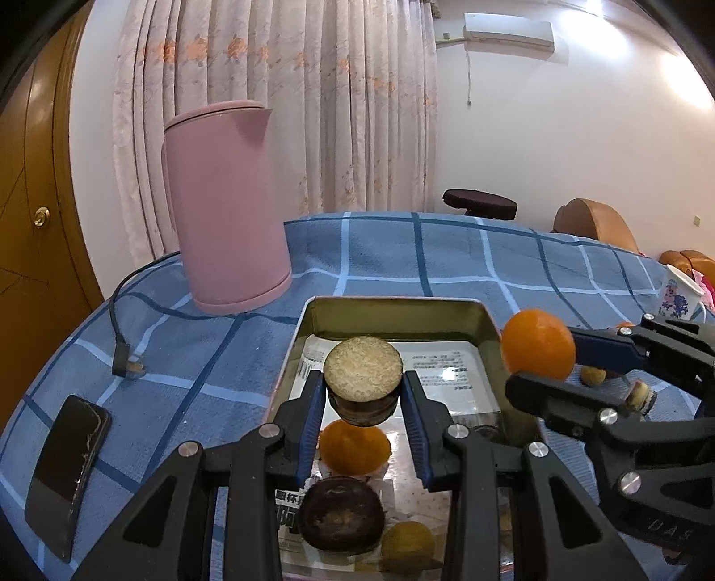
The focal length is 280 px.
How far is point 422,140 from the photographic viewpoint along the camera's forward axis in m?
1.914

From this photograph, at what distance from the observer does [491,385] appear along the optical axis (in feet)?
0.630

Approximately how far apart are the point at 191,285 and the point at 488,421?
12.93 inches

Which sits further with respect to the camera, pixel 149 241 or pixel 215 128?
pixel 149 241

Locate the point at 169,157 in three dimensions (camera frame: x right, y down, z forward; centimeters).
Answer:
(-19.1, -15.2, 19.5)

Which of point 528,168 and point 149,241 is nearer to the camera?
point 149,241

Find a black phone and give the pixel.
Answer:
(67, 469)

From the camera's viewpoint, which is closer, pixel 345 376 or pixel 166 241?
pixel 345 376

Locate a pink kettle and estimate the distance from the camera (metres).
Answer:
[228,201], 0.232 metres

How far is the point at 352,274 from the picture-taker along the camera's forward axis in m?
0.363

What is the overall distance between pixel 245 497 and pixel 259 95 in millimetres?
1167

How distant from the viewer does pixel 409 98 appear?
1.609 meters

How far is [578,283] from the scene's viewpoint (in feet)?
1.105

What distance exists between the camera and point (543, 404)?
0.274 feet

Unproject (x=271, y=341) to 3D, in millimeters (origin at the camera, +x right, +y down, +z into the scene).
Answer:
(-83, 31, 247)

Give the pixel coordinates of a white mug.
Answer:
[679,297]

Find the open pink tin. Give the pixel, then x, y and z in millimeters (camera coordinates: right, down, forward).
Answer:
(398,309), at (32, 2, 228)

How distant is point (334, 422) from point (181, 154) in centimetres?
26.8

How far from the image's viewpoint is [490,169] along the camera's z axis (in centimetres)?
208.4

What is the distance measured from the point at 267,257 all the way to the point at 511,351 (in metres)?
0.261

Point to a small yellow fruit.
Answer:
(408,546)

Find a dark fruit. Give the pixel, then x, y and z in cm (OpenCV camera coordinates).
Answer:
(342,514), at (-0.8, 9.3, 9.8)

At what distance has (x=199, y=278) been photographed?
267mm
